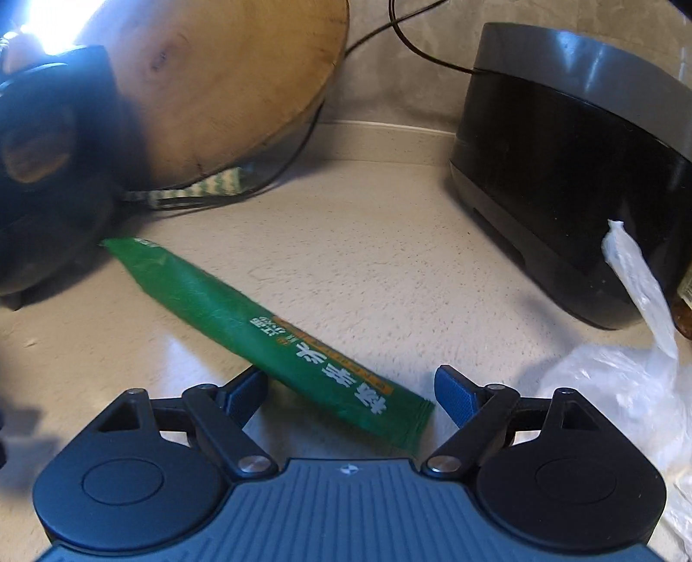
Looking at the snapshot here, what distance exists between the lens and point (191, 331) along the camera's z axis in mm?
182

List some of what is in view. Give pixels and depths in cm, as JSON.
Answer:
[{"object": "counter", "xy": [389, 268], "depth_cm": 25.2}]

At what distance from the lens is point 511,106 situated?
0.760 feet

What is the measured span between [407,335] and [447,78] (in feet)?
1.33

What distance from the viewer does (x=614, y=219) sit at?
171mm

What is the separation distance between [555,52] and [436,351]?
256 mm

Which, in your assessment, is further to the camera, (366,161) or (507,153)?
(366,161)

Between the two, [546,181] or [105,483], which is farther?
[546,181]

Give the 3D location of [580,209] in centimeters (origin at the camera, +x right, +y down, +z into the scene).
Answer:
(17.6, -6.4, 19.4)

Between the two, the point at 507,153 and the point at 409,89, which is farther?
the point at 409,89

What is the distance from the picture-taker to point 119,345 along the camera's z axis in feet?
0.54

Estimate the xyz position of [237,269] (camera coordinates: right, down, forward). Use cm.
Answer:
(-8.4, -1.9, 23.2)

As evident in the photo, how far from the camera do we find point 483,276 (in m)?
0.26

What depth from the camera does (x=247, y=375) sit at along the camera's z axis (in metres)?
0.11

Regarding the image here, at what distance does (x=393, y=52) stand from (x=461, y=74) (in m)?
0.11

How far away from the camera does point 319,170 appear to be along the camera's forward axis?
0.40m

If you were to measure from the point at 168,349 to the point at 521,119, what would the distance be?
32.6cm

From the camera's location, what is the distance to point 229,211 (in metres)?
0.29
